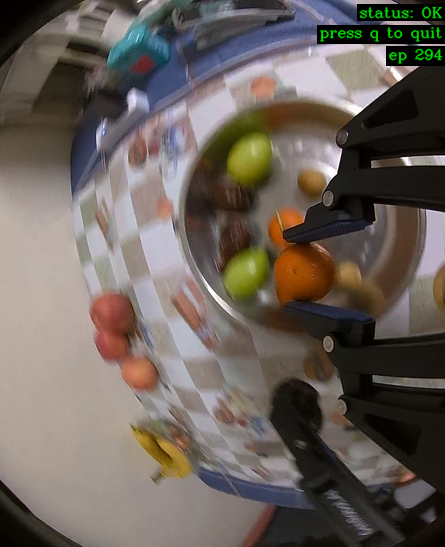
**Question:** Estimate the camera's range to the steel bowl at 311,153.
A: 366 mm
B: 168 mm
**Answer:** B

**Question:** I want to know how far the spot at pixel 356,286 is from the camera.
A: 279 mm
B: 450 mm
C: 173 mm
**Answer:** C

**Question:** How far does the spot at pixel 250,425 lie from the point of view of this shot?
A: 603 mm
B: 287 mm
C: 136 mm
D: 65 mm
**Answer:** B

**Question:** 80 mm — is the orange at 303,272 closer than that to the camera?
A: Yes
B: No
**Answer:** B

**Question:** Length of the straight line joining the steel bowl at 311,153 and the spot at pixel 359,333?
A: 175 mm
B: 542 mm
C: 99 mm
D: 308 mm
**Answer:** A

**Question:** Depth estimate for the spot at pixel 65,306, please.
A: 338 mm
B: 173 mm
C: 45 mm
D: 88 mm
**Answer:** A

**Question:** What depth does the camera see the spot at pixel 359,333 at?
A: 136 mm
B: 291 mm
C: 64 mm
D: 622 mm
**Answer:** C

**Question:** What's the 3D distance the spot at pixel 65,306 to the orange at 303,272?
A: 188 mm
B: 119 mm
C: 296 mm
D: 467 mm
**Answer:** D

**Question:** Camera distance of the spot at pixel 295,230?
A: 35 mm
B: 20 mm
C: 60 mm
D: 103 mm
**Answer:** D

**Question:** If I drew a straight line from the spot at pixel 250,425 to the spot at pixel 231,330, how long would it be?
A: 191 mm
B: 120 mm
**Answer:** A

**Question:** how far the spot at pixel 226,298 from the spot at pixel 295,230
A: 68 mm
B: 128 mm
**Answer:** B

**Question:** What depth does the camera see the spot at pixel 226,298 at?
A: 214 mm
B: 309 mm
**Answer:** A

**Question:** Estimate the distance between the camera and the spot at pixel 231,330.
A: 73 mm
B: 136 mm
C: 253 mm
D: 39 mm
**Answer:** C

